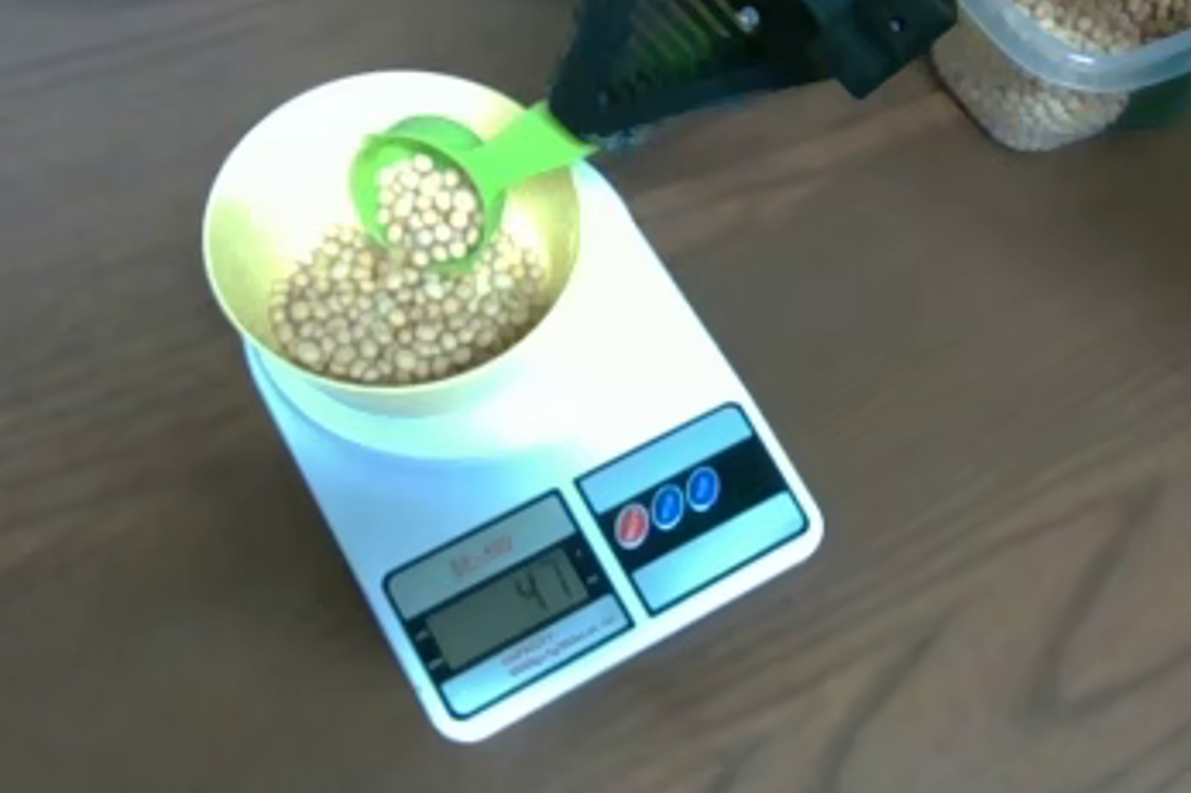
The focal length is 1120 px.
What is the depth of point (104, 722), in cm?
36.1
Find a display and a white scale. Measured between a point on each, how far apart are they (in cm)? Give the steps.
Display: pixel (533, 595), depth ≈ 37.4 cm
White scale: pixel (564, 516), depth ≈ 38.1 cm
Gap in the image plane ≈ 2.8 cm
Depth gap = 38.1 - 37.4 = 0.7 cm
Total distance = √(gap in the image plane² + depth gap²) = √(2.8² + 0.7²) = 2.9 cm
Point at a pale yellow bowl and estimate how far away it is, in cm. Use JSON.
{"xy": [283, 204], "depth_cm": 37.5}
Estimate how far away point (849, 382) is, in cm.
43.6
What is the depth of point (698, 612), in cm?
38.1
